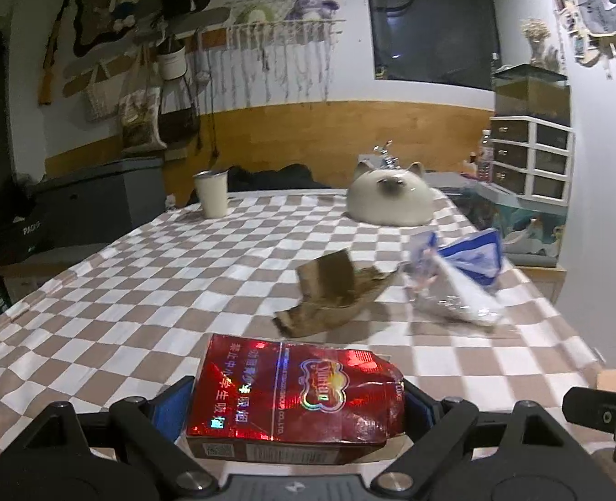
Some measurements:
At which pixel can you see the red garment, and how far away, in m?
No red garment in view, so I can't say.

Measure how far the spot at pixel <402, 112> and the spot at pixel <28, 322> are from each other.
1.590 m

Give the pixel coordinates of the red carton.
<295, 403>

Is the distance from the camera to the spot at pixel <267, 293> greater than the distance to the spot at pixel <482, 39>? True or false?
false

